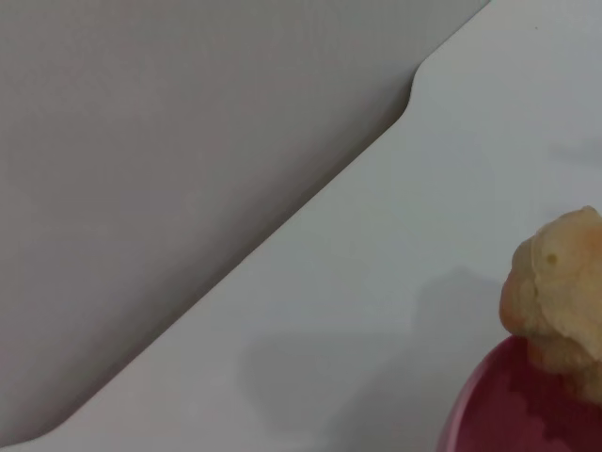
distance camera the spot at pixel (126,395)
Round it. -> The depth is 34cm.
How far apart are the spot at pixel (574,176) and the spot at pixel (286,268) in real space, point to point? Round it. -> Approximately 19cm.
Guess how far the spot at pixel (526,158) is from the lens. Round it. -> Somewhere near 37cm.
What is the direct line distance between the spot at pixel (575,167) and the spot at pixel (526,158)? Round it. -> About 3cm apart.
how far between the spot at pixel (166,284) and the spot at pixel (126,395)
Round it. -> Somewhere around 7cm.
Estimate how far from the lens the spot at pixel (575,167) is. Round it. -> Estimated at 36cm.
Which is more close to camera, the spot at pixel (21,310) or the spot at pixel (574,176)? -> The spot at pixel (21,310) is closer to the camera.
Range to the spot at pixel (286,268)? Round it. -> I'd estimate 37cm.
